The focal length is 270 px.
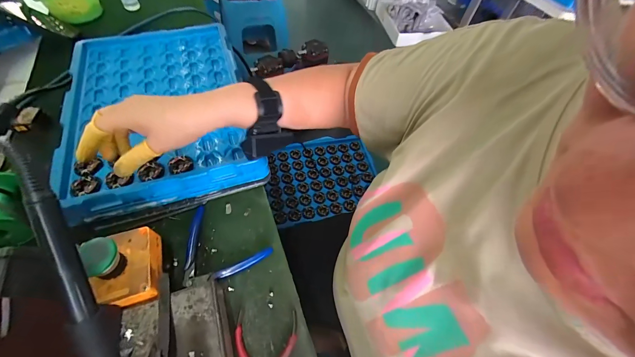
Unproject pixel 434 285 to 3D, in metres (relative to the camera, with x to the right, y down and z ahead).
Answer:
(0.098, 0.090, 0.226)

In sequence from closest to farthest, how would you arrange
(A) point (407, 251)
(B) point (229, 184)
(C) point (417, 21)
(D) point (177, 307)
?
(A) point (407, 251)
(D) point (177, 307)
(B) point (229, 184)
(C) point (417, 21)

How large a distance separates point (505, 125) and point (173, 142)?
0.31 m

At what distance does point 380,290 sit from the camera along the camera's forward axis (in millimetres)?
260

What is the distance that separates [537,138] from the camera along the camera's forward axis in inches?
7.13

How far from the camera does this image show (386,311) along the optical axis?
0.838 ft

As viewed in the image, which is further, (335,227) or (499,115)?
(335,227)

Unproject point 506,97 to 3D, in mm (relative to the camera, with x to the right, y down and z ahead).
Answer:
(137, -59, 195)

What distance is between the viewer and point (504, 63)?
19.8 centimetres

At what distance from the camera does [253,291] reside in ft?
1.13

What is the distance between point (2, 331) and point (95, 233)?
8.30 inches

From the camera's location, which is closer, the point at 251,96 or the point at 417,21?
the point at 251,96

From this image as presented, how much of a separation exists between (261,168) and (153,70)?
0.30 meters

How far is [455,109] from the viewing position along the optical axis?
0.713ft

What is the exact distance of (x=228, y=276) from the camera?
34.7cm

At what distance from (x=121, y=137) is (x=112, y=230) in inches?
5.55

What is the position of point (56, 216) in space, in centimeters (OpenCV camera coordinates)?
(-13.8, 2.0, 14.2)

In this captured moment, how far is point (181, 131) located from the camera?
0.961 feet

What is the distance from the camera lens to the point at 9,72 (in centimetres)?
51.3

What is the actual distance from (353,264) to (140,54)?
54.9 cm

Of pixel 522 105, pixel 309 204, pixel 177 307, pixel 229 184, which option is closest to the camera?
pixel 522 105

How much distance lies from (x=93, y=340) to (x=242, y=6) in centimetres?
142.3

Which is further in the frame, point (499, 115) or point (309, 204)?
point (309, 204)
